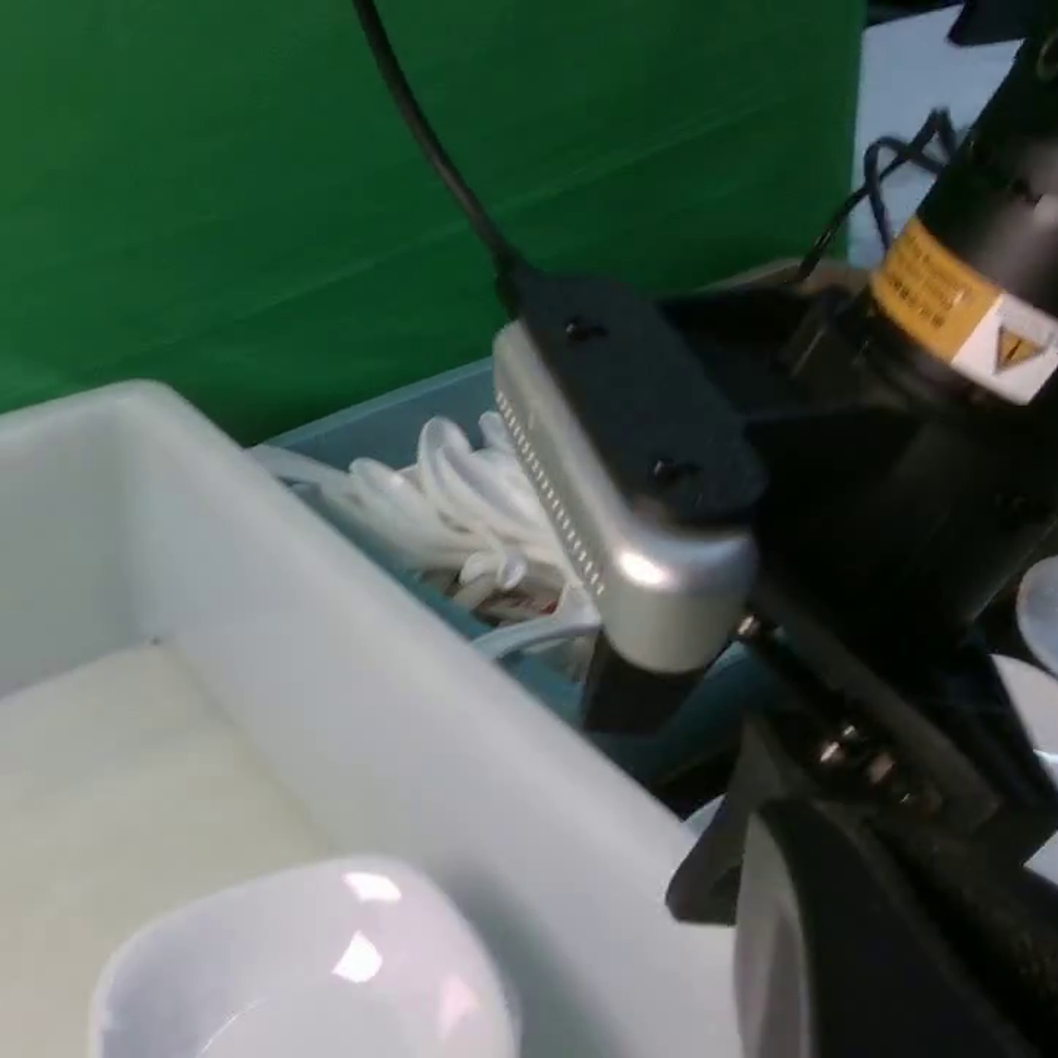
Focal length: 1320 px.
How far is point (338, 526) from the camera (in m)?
0.721
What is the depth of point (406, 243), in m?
0.795
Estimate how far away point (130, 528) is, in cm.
72.4
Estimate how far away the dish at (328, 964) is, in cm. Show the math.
Actual size ≈ 12.0 cm
Edges: (112, 958), (490, 958)
Size in the image = 490 - 112 = 378 px
Distance = focal length * actual size / size in the image = 1320 * 12.0 / 378 = 41.9 cm
